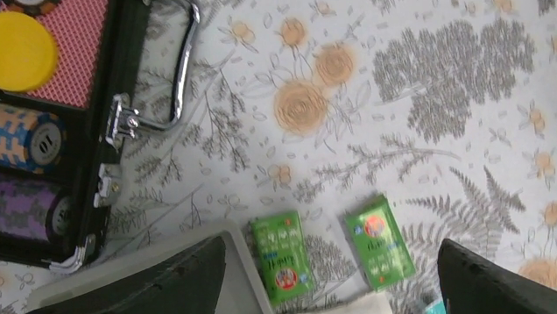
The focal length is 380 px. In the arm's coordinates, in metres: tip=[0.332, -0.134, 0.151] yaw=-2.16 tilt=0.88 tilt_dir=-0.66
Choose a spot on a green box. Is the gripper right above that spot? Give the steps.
Green box: pixel (278, 234)
Where the gripper would land: (314, 224)
Offset right in the image ≈ -0.025 m
Offset up in the image ≈ -0.006 m
Image right, in the arm's axes = (cos(yaw), sin(yaw)) = (cos(-2.16), sin(-2.16)) = (-0.556, -0.831)
Image up, in the arm's axes = (-sin(yaw), cos(yaw)) = (0.831, -0.556)
Move = offset right × image right + offset up × image up = -0.025 × (-0.556, -0.831) + (-0.006) × (0.831, -0.556) = (0.009, 0.024) m
Goal = tip + move = (0.332, -0.134) + (0.009, 0.024) = (0.341, -0.110) m
Distance to move = √(0.009² + 0.024²) = 0.026 m
Lined up (within 0.02 m)? 0.026 ≥ 0.02, so no
